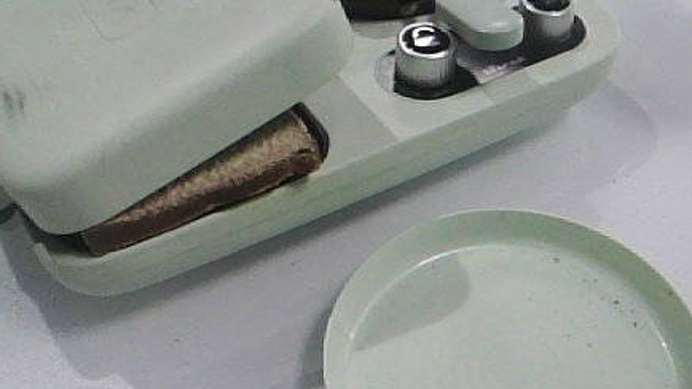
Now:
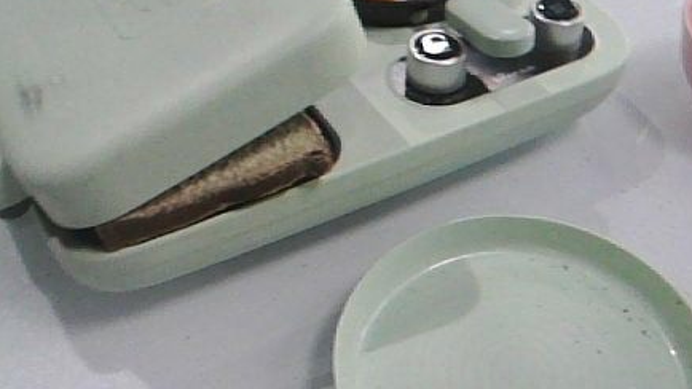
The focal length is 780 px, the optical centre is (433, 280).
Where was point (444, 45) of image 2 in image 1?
[432, 38]
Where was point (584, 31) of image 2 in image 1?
[575, 20]
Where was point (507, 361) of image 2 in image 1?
[500, 357]
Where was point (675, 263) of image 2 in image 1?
[667, 254]
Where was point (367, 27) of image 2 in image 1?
[355, 22]
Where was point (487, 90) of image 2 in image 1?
[477, 82]
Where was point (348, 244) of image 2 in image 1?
[338, 241]
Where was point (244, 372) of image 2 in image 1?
[235, 373]
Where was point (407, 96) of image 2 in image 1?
[396, 90]
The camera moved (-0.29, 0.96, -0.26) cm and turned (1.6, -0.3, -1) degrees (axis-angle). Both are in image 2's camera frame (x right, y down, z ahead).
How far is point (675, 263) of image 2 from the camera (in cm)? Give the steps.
Same point in image 1: (667, 254)
Lens distortion: small
Without the rotation = (667, 254) rotated by (-1.6, 0.3, 1) degrees = (672, 280)
Disparity in y = 280 − 263 = 17 px
Pixels from centre = 280 − 280 = 0 px
Depth = (focal length × move down − pixels from centre × move ahead) ÷ disparity = (780 × 0.96 − 0 × (-0.26)) ÷ 17 = (748.8 − 0) ÷ 17 = 748.8 ÷ 17 = 44.0 cm
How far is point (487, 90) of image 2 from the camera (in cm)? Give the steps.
Same point in image 1: (477, 82)
Lens distortion: small
Without the rotation = (477, 82) rotated by (-1.6, 0.3, 1) degrees = (484, 106)
Disparity in y = 106 − 90 = 16 px
Pixels from centre = 106 − 280 = -174 px
Depth = (focal length × move down − pixels from centre × move ahead) ÷ disparity = (780 × 0.96 − (-174) × (-0.26)) ÷ 16 = (748.8 − 45.24) ÷ 16 = 703.56 ÷ 16 = 44.0 cm
